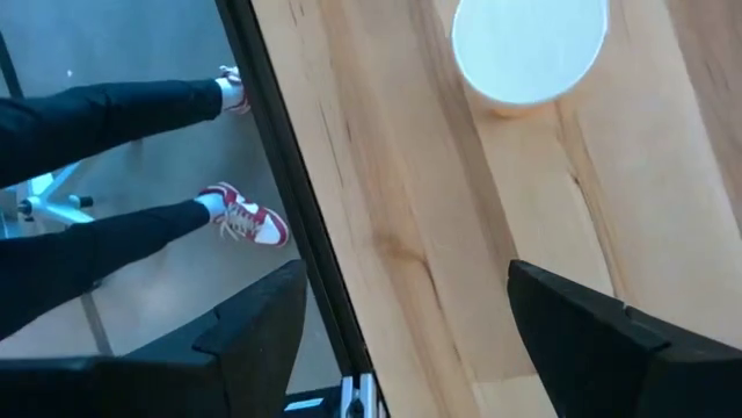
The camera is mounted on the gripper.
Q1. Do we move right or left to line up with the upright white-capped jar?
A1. right

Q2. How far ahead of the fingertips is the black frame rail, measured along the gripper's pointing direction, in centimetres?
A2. 11.6

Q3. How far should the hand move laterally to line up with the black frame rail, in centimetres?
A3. left 6.3

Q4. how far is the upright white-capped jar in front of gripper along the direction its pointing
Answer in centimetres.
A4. 2.9

